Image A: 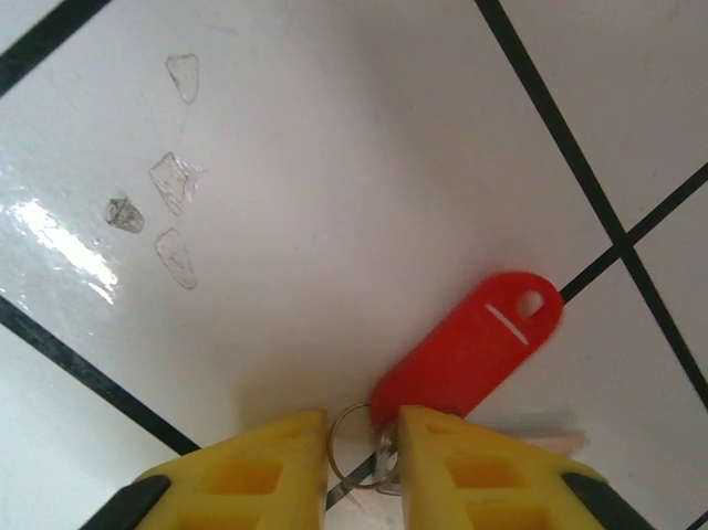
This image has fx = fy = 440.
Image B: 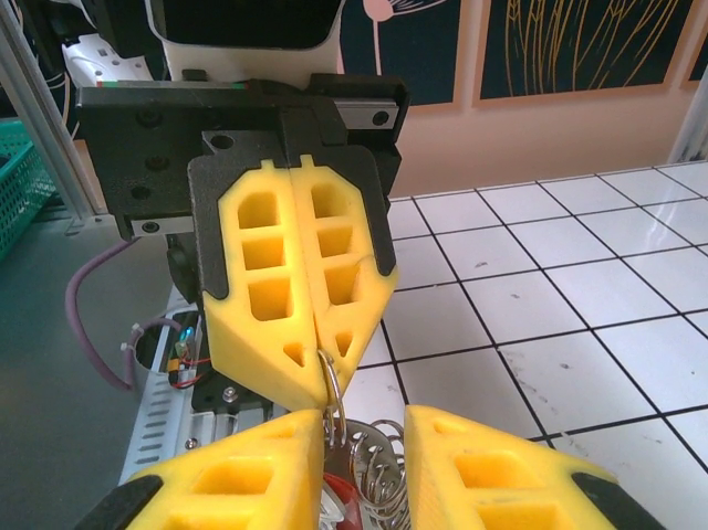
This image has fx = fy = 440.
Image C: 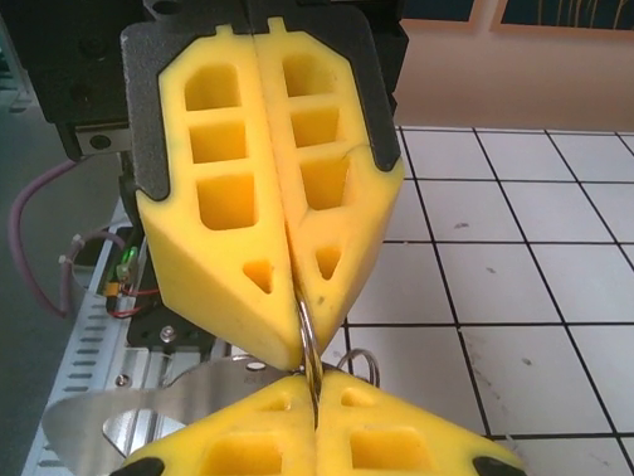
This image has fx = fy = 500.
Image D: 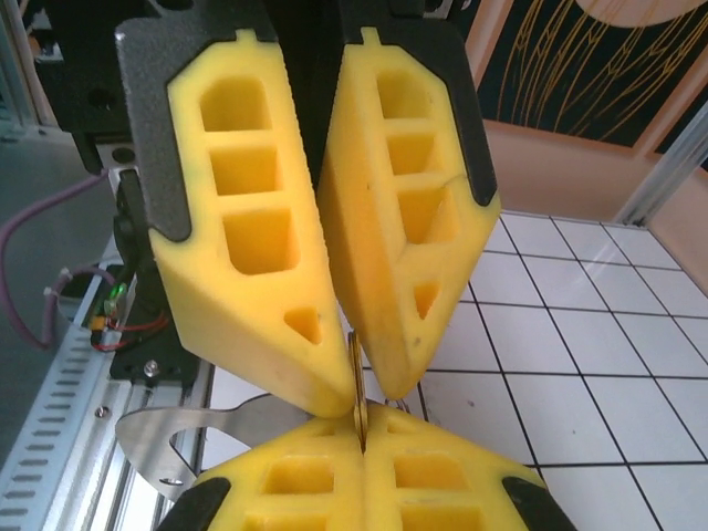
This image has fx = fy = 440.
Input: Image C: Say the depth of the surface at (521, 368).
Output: 0.422 m.
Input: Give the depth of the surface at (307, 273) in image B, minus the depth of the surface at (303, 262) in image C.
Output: 0.022 m.
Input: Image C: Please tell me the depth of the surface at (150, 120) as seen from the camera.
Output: 0.090 m.
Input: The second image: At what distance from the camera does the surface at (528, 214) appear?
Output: 0.610 m.
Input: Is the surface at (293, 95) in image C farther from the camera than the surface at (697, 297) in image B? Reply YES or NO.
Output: NO.
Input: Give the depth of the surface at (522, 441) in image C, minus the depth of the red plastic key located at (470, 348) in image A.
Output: 0.286 m.
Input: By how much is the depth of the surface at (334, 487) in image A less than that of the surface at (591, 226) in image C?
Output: 0.450 m.
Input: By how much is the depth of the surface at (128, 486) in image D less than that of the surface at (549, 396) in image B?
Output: 0.052 m.
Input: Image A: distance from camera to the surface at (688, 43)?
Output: 0.089 m.
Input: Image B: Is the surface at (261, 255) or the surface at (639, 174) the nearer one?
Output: The surface at (261, 255).
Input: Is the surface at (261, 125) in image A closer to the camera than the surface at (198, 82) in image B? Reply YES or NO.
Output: YES.
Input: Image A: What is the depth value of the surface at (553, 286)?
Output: 0.095 m.
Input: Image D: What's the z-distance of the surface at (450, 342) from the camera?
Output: 0.487 m.
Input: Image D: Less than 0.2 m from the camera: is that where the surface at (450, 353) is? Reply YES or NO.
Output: NO.
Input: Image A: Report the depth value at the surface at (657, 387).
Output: 0.115 m.
